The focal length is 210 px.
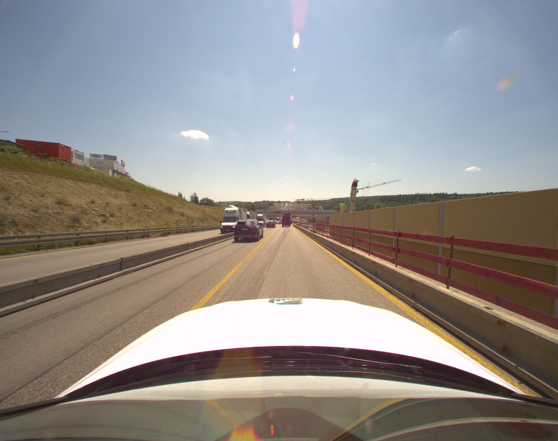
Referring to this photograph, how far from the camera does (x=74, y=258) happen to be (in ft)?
29.2

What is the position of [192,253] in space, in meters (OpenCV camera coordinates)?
(-4.30, 1.63, 9.95)

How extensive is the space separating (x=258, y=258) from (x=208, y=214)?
50.1 meters

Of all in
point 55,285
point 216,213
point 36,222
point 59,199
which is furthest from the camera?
point 216,213

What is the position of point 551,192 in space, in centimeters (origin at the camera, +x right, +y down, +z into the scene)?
(871, -87, 676)

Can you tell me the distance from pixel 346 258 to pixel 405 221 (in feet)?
33.1

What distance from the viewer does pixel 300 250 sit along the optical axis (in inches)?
404

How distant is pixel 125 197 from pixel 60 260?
86.3 feet

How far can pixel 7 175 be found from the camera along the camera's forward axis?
18102mm

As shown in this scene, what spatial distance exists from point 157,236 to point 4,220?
9.58m

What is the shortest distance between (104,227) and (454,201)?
90.6 feet

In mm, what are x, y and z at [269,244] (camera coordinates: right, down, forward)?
(-833, 1570, 13123)

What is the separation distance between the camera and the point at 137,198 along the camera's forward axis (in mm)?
33277

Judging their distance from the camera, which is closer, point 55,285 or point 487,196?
point 55,285

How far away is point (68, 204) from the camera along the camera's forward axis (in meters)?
19.5

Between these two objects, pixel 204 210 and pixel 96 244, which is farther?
pixel 204 210

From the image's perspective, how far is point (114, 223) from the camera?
2169 centimetres

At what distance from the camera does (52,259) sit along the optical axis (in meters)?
8.63

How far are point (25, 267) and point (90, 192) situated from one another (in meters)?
23.0

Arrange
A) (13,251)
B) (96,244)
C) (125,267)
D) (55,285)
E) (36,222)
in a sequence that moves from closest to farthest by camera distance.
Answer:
(55,285) < (125,267) < (13,251) < (96,244) < (36,222)

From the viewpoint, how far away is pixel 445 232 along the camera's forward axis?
1122cm

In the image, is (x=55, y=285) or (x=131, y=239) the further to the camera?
(x=131, y=239)

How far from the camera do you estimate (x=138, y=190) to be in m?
36.4
